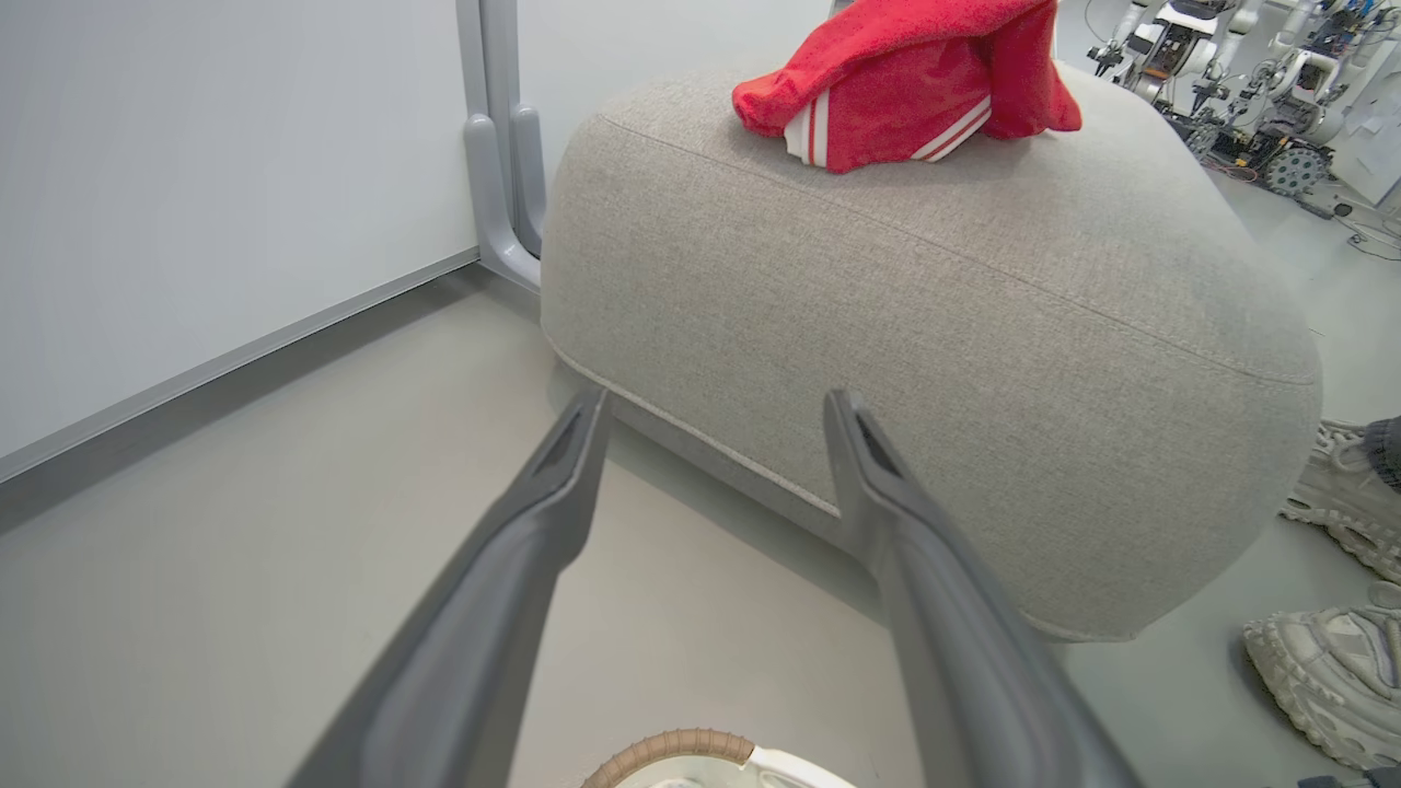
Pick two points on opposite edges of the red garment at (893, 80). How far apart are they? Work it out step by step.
Physical size: about 18.3 cm
Edge pixels: (733, 102), (1051, 60)
Apparent size = sqrt((1051 - 733)^2 + (102 - 60)^2) = 321 px
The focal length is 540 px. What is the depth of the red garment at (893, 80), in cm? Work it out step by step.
Distance = focal length * physical size / apparent size = 540 * 18.3 / 321 = 30.8 cm
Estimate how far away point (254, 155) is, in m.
0.427
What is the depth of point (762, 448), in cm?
42.6
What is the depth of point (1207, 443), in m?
0.285
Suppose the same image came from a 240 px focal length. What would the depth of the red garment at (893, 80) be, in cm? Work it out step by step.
Distance = focal length * physical size / apparent size = 240 * 18.3 / 321 = 13.7 cm
